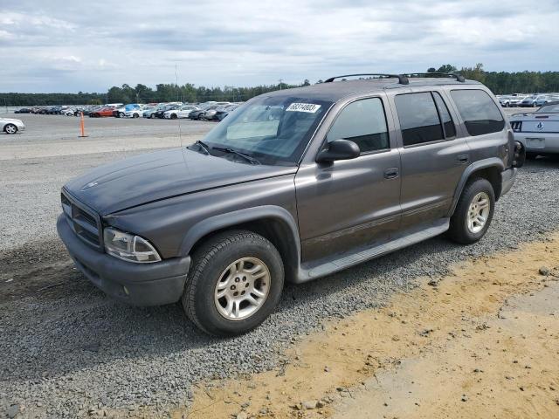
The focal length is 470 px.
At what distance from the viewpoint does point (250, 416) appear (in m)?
2.71

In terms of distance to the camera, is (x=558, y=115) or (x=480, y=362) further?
(x=558, y=115)

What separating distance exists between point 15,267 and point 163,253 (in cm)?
257

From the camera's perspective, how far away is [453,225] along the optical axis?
206 inches

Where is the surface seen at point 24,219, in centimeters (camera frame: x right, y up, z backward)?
(-357, -14, -659)

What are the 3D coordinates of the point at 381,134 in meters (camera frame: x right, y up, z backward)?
(0.93, 0.68, -4.29)

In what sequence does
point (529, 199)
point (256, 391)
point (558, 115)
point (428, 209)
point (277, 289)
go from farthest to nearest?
point (558, 115) → point (529, 199) → point (428, 209) → point (277, 289) → point (256, 391)

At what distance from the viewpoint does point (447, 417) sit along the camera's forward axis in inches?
105

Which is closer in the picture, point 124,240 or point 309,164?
point 124,240

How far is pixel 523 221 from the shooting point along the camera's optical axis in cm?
630

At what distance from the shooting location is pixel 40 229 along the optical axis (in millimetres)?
6105

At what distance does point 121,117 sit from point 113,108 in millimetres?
3509

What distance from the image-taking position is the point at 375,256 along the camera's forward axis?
4.28m

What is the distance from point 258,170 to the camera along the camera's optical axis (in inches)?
143

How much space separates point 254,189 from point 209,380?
1.35 m

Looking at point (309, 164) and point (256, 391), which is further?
point (309, 164)

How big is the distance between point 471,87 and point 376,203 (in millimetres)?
2160

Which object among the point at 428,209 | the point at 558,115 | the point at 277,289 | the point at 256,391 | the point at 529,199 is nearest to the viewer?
the point at 256,391

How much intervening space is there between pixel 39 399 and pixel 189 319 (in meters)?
1.06

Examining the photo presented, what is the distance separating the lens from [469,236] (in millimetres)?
5324

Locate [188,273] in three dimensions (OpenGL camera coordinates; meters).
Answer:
(-0.63, -0.45, -3.26)

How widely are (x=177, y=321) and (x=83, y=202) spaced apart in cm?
118

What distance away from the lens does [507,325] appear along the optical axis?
3.67 metres
